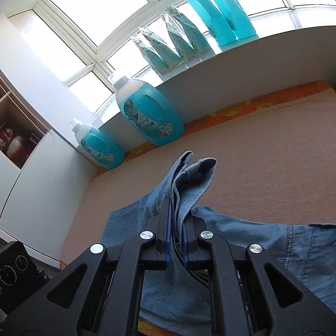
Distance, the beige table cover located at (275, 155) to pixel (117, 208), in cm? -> 50cm
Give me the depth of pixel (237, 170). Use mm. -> 338mm
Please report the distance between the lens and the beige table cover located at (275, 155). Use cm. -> 29cm
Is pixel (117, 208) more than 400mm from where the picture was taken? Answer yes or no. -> yes
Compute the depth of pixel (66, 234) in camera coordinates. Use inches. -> 26in
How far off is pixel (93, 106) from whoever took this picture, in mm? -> 1065mm
